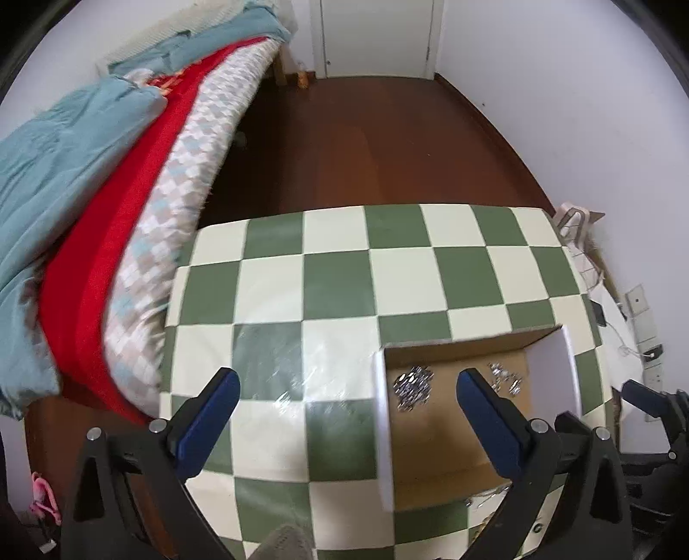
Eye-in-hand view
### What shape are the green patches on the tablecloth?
The green patches are squares.

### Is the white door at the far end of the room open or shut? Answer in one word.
Shut

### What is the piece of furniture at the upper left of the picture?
A bed

### Of the box at pixel <551, 366> and the spot at pixel <324, 119>, which one is farther from the camera?
spot at pixel <324, 119>

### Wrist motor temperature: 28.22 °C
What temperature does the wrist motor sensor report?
The wrist motor sensor reports 28.22 °C.

